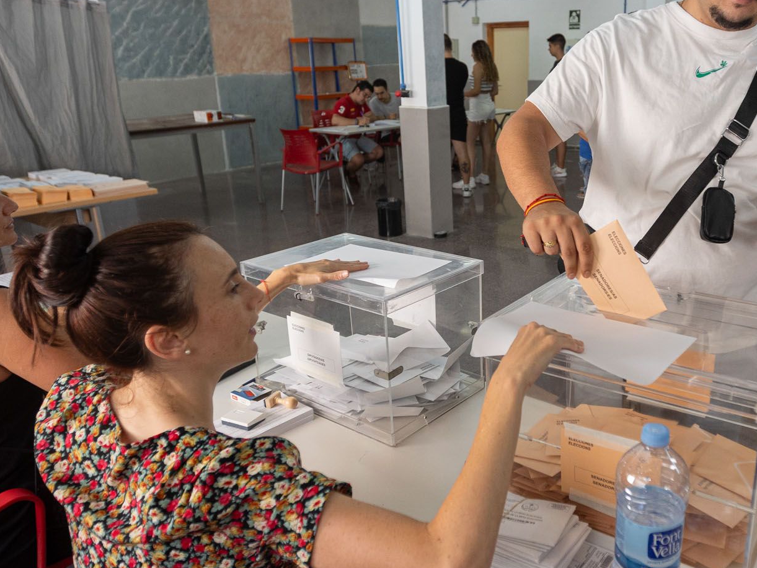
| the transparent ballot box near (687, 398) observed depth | 102.7 cm |
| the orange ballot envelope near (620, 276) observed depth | 104.8 cm |
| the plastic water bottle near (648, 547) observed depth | 88.2 cm |
